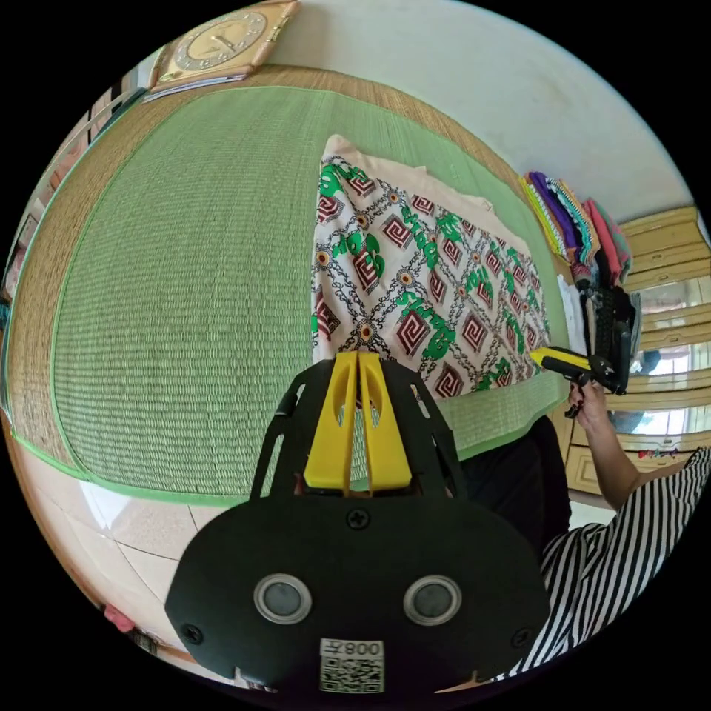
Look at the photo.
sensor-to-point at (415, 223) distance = 25.1 centimetres.
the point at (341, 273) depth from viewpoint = 20.3 centimetres.
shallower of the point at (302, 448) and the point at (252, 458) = The point at (302, 448).
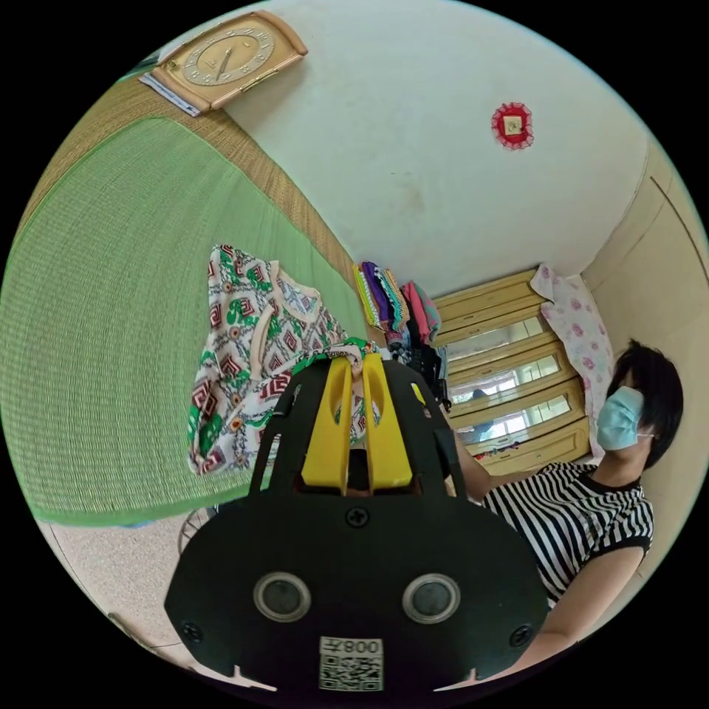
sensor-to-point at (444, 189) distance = 80.6 centimetres.
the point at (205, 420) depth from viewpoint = 23.4 centimetres.
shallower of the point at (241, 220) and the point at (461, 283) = The point at (241, 220).
